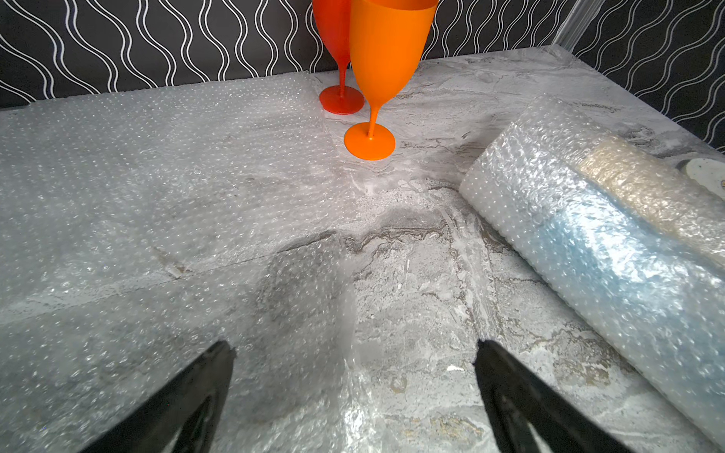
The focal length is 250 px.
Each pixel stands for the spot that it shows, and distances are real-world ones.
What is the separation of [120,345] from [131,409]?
0.165 feet

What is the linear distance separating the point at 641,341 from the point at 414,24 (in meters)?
0.318

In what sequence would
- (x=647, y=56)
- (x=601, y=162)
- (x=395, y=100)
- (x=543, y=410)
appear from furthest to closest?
(x=647, y=56) > (x=395, y=100) > (x=601, y=162) > (x=543, y=410)

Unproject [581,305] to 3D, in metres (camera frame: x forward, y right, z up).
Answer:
(0.237, 0.210, -0.078)

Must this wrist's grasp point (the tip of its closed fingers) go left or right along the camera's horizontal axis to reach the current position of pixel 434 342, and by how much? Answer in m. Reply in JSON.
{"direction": "right", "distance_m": 0.070}

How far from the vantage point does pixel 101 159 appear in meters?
0.312

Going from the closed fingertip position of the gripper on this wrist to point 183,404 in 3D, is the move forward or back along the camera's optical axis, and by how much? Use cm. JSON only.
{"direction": "back", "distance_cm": 2.4}

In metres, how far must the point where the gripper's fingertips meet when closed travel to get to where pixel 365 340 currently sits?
0.143

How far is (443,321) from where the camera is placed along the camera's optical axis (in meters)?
0.242

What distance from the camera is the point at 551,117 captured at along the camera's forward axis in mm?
289

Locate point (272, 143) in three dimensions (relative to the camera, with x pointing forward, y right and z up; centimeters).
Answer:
(35.1, -11.8, 9.5)

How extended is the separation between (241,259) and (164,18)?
369 millimetres

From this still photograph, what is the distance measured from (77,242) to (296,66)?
0.387 m

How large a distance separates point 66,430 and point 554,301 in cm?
42.5

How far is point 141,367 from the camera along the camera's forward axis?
204 millimetres

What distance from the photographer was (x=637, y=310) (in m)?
0.207

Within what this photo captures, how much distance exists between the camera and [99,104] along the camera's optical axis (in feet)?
1.211

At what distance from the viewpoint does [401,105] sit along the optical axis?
16.81 inches

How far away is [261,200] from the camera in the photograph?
0.299 meters

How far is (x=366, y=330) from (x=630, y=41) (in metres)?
0.775

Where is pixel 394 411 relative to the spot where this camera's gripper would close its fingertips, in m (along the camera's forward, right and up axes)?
(0.107, 0.029, -0.095)

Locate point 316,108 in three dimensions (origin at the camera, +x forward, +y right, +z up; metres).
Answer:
(0.400, -0.066, 0.160)

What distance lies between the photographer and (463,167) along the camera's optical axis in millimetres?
358

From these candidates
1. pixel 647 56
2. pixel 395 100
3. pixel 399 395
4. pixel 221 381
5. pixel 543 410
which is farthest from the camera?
pixel 647 56

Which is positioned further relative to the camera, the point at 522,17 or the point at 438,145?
the point at 522,17

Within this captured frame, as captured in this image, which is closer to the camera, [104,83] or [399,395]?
[399,395]

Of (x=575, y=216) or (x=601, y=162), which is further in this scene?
(x=601, y=162)
